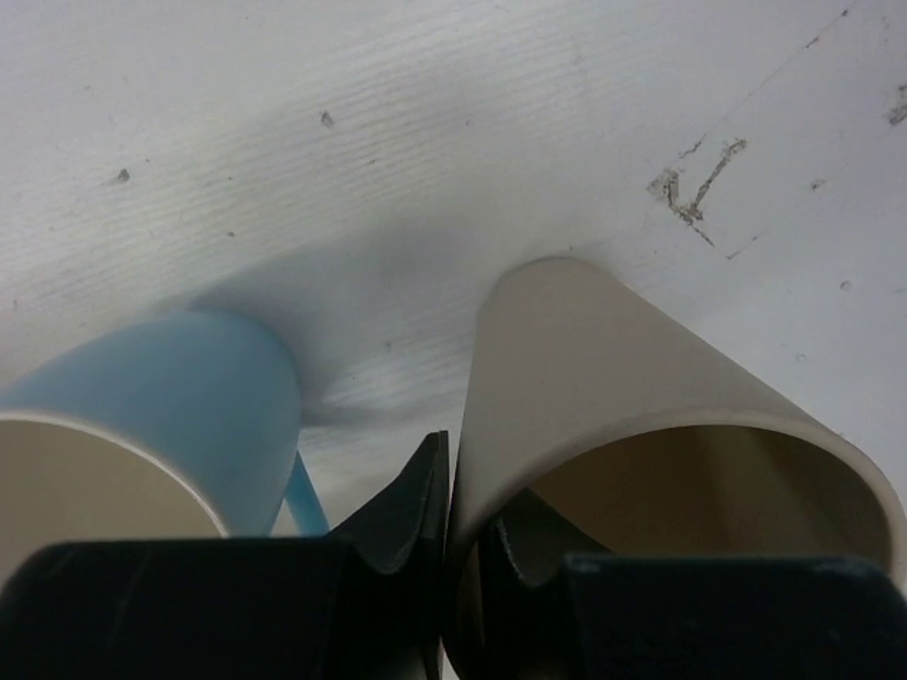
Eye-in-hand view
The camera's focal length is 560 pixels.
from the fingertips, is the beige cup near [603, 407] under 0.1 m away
yes

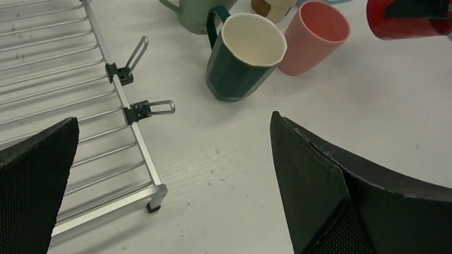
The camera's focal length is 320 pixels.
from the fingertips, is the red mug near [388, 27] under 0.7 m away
yes

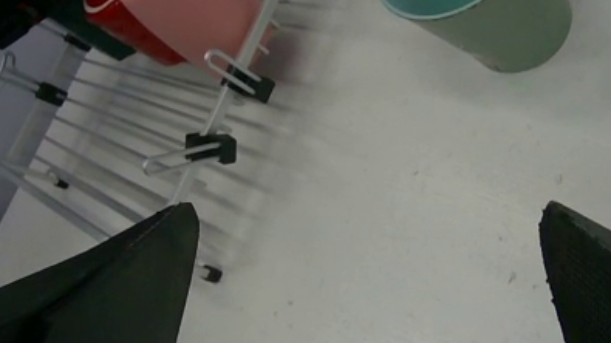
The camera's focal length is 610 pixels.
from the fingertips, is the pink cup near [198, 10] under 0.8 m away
yes

